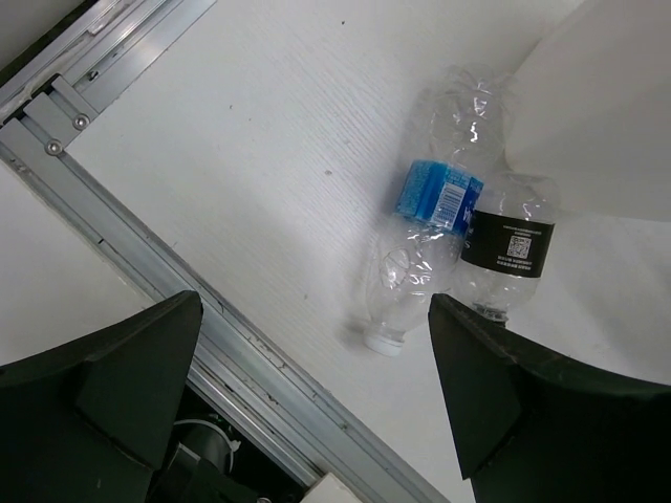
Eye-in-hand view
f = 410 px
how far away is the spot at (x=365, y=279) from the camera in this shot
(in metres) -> The spot at (x=365, y=279) sits 0.350 m from the camera.
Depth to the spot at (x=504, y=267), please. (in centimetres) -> The camera is separated from the spot at (x=504, y=267) by 30.8 cm.
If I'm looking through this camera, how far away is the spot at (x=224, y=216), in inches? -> Measured from the camera, the spot at (x=224, y=216) is 13.0 in away.
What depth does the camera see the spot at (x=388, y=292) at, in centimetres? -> The distance from the camera to the spot at (x=388, y=292) is 31.0 cm.
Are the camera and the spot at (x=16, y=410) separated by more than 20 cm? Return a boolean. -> False
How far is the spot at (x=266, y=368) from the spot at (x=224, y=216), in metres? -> The distance from the spot at (x=266, y=368) to the spot at (x=224, y=216) is 0.133 m.
